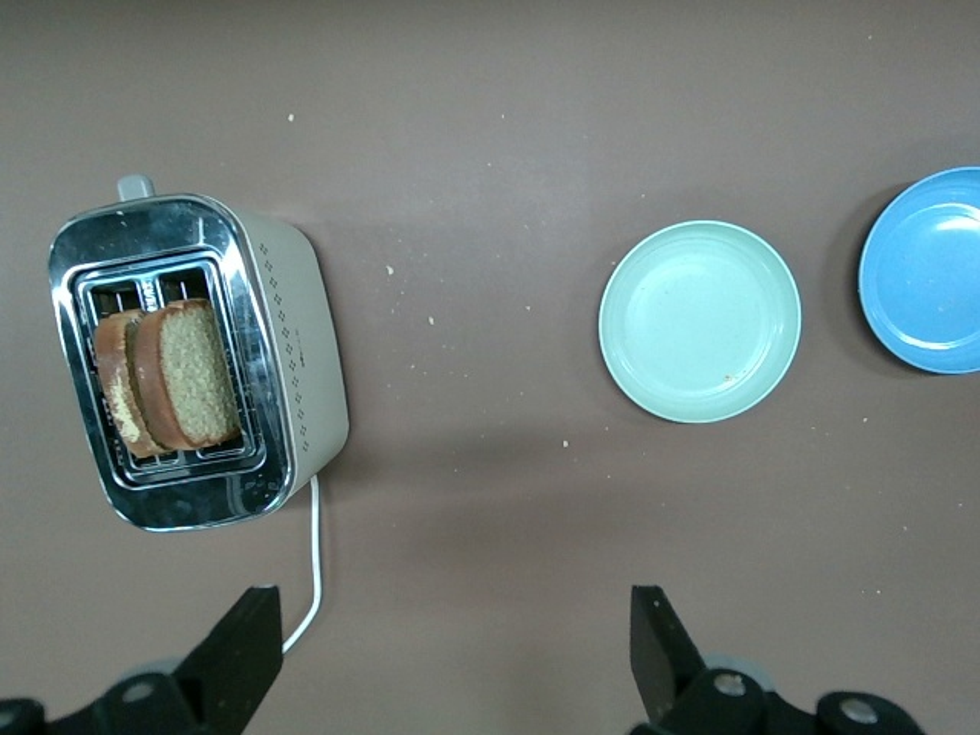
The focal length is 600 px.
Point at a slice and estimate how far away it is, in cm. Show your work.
Pixel: (186, 389)
Edges: (167, 305), (197, 447)
Size in the image = √((197 - 167)² + (447 - 305)²) = 145 px
Actual size ≈ 10.1 cm
Depth = focal length × actual size / size in the image = 600 × 10.1 / 145 = 41.8 cm
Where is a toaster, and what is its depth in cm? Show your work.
Pixel: (147, 251)
Edges: (167, 196), (238, 519)
Size in the image = √((238 - 167)² + (519 - 196)²) = 331 px
Actual size ≈ 24.3 cm
Depth = focal length × actual size / size in the image = 600 × 24.3 / 331 = 44.0 cm
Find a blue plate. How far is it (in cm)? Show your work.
Pixel: (921, 259)
Edges: (919, 181), (919, 366)
Size in the image = 366 - 181 = 185 px
Actual size ≈ 18.0 cm
Depth = focal length × actual size / size in the image = 600 × 18.0 / 185 = 58.4 cm
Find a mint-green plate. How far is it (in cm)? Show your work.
Pixel: (699, 313)
Edges: (599, 321), (800, 321)
Size in the image = 800 - 599 = 201 px
Actual size ≈ 19.9 cm
Depth = focal length × actual size / size in the image = 600 × 19.9 / 201 = 59.4 cm
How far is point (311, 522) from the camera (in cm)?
63.8
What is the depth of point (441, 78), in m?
0.578
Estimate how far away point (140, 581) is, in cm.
65.3
